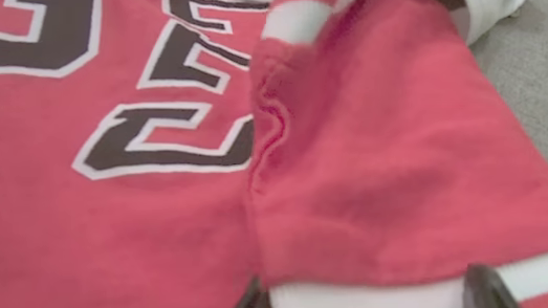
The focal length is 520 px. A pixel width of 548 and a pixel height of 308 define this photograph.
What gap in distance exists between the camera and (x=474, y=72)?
144 millimetres

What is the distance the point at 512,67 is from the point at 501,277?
4.60 inches

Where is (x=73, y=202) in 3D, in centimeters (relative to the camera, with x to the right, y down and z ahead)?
(-4.1, 1.1, 11.5)

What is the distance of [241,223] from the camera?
11.3 centimetres

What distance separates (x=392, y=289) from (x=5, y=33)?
0.118 m

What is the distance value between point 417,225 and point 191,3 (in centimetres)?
10.5

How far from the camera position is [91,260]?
105 millimetres

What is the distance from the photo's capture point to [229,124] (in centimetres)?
13.6

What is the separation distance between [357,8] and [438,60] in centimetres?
2.7

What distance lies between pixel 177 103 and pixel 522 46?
0.466 feet

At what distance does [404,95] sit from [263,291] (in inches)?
2.62

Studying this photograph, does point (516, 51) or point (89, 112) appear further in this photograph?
point (516, 51)

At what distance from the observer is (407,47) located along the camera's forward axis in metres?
0.146

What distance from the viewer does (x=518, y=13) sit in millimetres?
227

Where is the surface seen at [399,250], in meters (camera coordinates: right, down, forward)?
(0.026, 0.020, 0.103)

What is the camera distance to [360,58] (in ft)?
0.461

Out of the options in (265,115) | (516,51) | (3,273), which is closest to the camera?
(3,273)

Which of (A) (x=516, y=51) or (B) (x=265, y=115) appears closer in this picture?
(B) (x=265, y=115)

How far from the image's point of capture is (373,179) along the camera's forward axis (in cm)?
11.1

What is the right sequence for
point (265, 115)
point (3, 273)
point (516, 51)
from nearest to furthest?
1. point (3, 273)
2. point (265, 115)
3. point (516, 51)

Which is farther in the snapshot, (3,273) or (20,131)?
(20,131)

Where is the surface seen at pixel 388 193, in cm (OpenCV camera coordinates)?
(2.5, 0.8, 11.1)

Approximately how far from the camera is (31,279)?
101 millimetres
